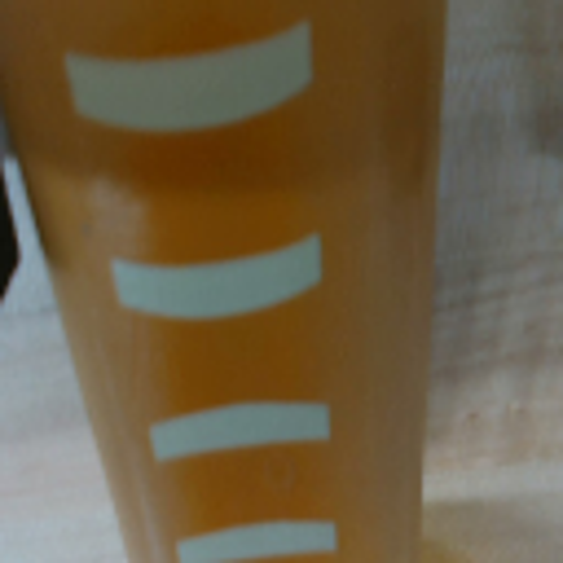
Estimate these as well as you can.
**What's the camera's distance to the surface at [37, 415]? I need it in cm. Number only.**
9

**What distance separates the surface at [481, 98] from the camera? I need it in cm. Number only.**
8

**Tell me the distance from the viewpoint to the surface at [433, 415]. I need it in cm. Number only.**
10

